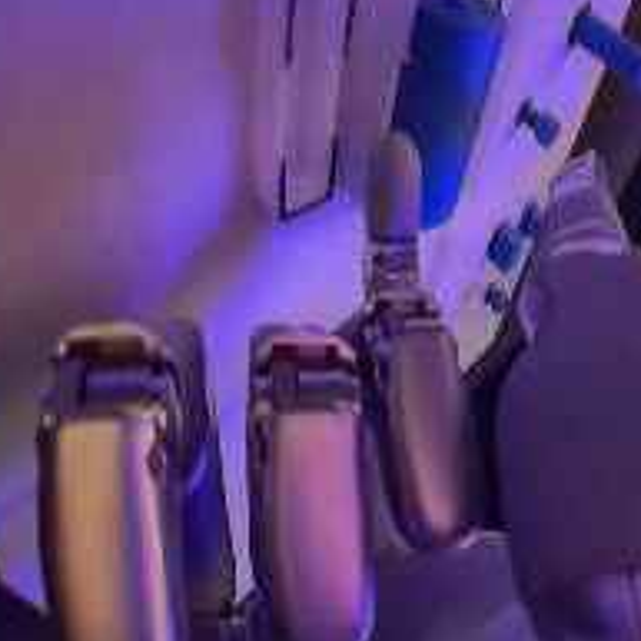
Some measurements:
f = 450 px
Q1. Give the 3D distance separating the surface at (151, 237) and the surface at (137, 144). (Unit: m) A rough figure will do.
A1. About 0.02 meters apart.

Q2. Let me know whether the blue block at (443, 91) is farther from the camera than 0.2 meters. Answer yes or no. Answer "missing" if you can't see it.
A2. no

